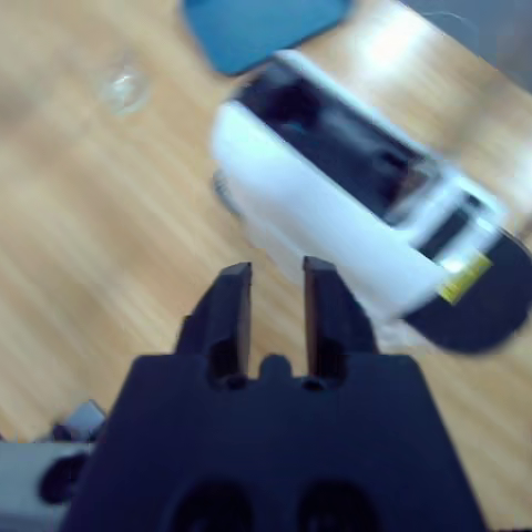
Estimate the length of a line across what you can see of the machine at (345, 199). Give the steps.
Real span ≈ 26.3 cm
Opposite edges: (220, 107), (519, 327)
Apparent span = √((519 - 220)² + (327 - 107)²) = 371 px
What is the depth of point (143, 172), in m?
0.456
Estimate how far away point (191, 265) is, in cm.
42.9
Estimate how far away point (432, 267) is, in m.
0.197
